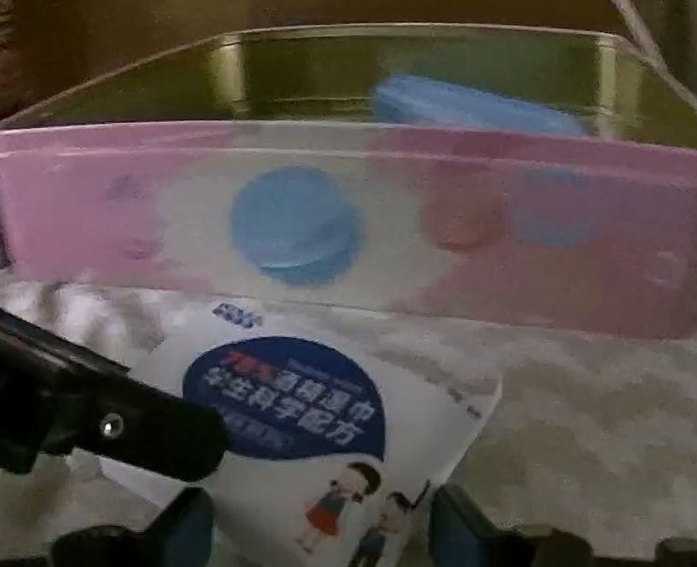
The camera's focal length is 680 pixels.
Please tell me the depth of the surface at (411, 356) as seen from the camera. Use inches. 8.6
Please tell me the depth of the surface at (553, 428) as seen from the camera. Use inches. 7.3
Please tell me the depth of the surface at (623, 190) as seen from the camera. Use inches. 8.3
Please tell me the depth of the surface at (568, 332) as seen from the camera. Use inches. 9.1
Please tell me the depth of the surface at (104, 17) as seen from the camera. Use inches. 23.0
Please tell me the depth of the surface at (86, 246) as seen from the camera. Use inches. 10.6
